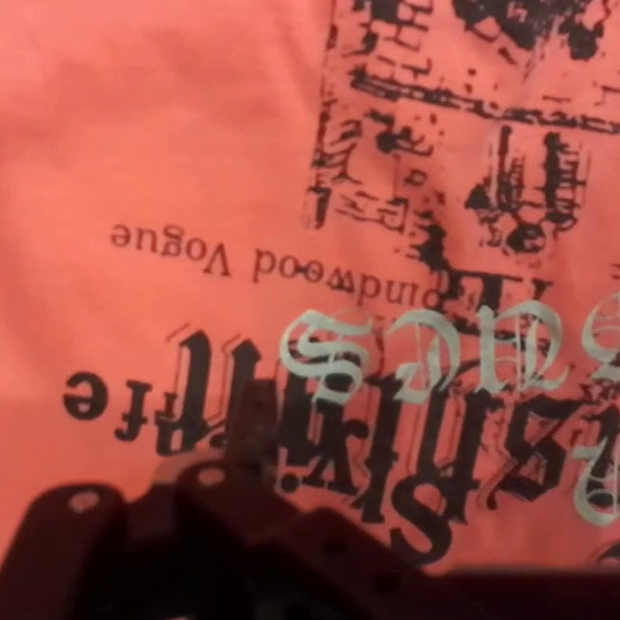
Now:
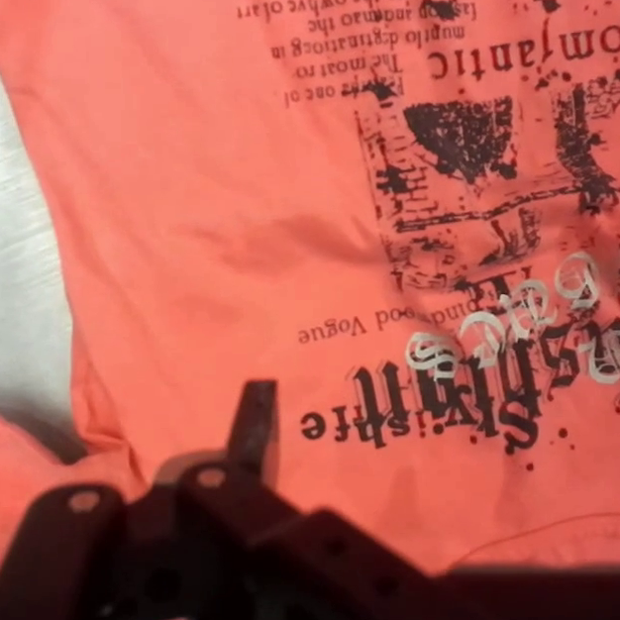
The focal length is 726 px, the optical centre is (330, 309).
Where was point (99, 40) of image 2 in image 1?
out of view
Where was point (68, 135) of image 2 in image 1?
out of view
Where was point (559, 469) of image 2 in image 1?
out of view
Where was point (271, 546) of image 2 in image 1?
on the gripper
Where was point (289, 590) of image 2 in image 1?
on the gripper
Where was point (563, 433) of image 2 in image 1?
out of view
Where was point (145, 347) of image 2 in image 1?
out of view
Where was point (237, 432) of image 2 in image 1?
on the gripper
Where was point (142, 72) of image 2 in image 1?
out of view
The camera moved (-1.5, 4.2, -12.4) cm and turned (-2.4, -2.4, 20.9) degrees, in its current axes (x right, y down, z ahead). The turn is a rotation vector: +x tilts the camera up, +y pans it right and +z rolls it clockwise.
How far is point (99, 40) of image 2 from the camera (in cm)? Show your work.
Same point in image 1: out of view, so can't triangulate
Depth ≈ 28.8 cm
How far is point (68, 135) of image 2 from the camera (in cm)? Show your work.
Same point in image 1: out of view, so can't triangulate
Depth ≈ 29.5 cm
